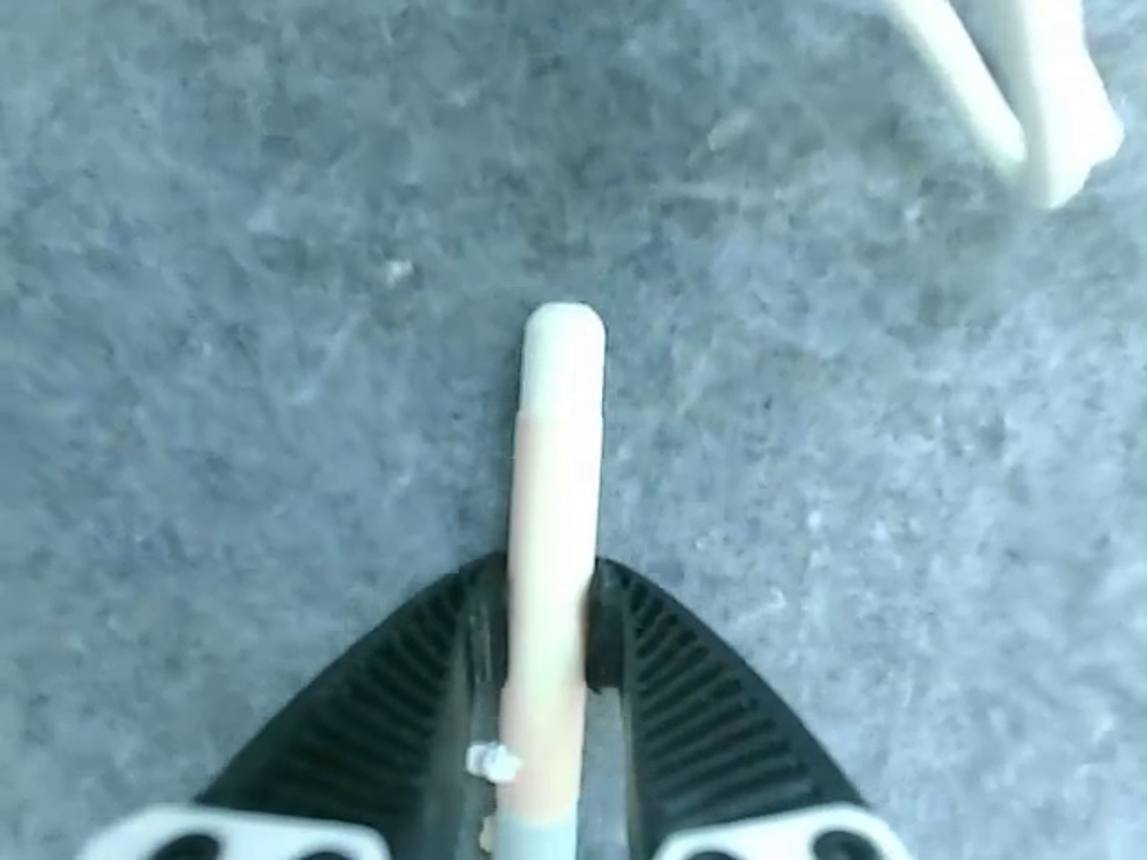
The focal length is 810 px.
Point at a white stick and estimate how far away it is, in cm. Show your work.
Pixel: (563, 353)
Endpoints: (510, 580), (587, 584)
Apparent size = sqrt((587 - 510)^2 + (584 - 580)^2) = 77 px
True size ≈ 1.1 cm
Distance = focal length * true size / apparent size = 810 * 1.1 / 77 = 11.6 cm
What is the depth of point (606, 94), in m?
0.107
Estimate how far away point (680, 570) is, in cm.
11.7
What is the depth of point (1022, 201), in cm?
10.9
